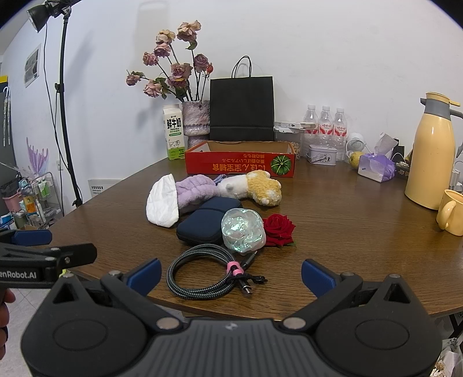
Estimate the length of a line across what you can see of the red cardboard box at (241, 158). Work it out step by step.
Physical size ≈ 31.8 cm
Edge pixels: (184, 157), (294, 159)
Size in pixels = √((294 − 184)² + (159 − 157)²) = 110 px
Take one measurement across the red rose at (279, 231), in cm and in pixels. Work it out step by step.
Physical size ≈ 4.8 cm
Edge pixels: (278, 214), (281, 246)
Size in pixels = √((281 − 278)² + (246 − 214)²) = 32 px
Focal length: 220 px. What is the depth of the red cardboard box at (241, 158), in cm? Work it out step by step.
Depth = focal length × physical size ÷ size in pixels = 220 × 31.8 ÷ 110 = 63.6 cm
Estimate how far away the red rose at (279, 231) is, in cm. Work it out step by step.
Depth = focal length × physical size ÷ size in pixels = 220 × 4.8 ÷ 32 = 33.0 cm
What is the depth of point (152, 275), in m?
0.113
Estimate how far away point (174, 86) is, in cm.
70.5
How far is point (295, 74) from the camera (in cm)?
72.9
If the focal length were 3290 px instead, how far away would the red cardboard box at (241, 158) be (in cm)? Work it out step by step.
Depth = focal length × physical size ÷ size in pixels = 3290 × 31.8 ÷ 110 = 951.1 cm
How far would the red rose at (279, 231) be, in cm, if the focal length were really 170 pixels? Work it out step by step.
Depth = focal length × physical size ÷ size in pixels = 170 × 4.8 ÷ 32 = 25.5 cm
